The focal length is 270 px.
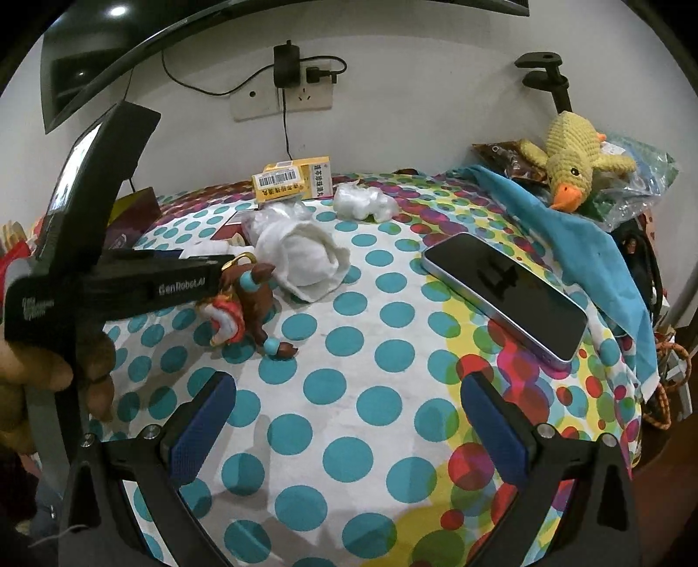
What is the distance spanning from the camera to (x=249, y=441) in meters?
0.124

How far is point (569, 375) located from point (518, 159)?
303 millimetres

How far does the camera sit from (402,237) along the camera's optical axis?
26.1 cm

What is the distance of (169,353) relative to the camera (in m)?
0.167

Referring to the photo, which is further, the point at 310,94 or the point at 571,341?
the point at 310,94

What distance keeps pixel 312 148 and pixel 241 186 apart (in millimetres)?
139

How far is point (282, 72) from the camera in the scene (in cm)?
27.0

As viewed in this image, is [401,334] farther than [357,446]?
Yes

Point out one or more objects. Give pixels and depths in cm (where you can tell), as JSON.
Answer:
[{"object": "phone", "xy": [506, 292], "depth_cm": 18.3}, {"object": "yellow plush duck", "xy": [572, 162]}, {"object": "blue cloth", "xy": [580, 236]}, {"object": "figurine", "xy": [244, 305], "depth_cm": 15.9}]

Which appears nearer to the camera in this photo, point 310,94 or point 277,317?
point 277,317

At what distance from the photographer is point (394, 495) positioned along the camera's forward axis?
10.1cm

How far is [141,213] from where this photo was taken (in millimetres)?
312

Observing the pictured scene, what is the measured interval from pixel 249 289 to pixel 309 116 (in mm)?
355

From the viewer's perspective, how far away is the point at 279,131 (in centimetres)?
37.8

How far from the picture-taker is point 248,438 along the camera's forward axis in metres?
0.125

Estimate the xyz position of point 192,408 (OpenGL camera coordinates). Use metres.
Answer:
(-0.053, -0.038, -0.074)

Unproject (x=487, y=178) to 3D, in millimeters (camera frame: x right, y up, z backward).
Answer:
(205, 175, -331)

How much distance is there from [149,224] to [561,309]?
0.538m
